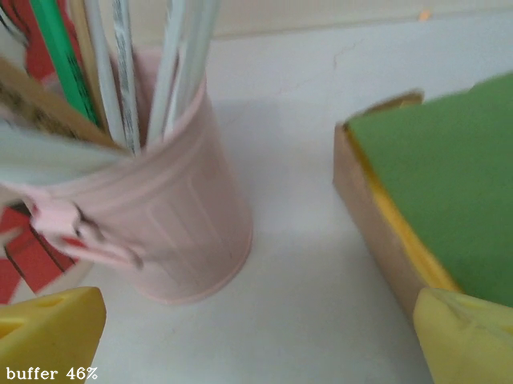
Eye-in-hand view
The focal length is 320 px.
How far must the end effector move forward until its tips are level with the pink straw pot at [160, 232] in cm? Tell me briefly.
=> Close to 4.2 centimeters.
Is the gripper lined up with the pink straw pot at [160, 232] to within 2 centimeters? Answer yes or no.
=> no
